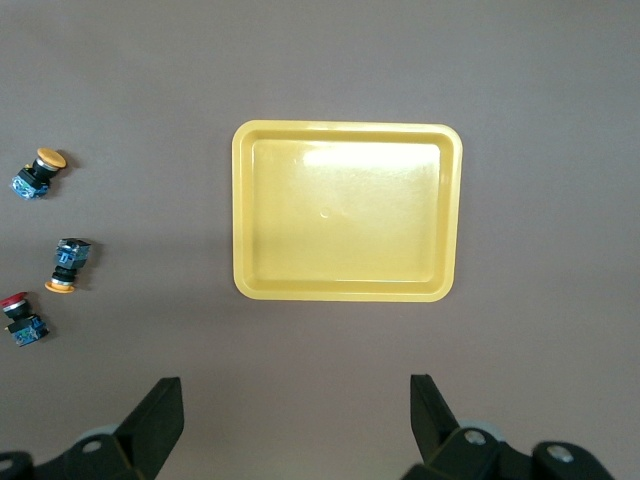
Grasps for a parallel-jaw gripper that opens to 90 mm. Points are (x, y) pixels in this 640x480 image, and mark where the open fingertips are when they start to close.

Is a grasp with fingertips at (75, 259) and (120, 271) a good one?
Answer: No

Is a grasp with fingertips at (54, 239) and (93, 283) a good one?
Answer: Yes

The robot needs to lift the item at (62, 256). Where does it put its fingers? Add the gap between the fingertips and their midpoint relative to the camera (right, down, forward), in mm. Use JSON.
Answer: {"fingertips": [[53, 253], [95, 270]], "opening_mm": 69, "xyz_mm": [-385, 31, 597]}

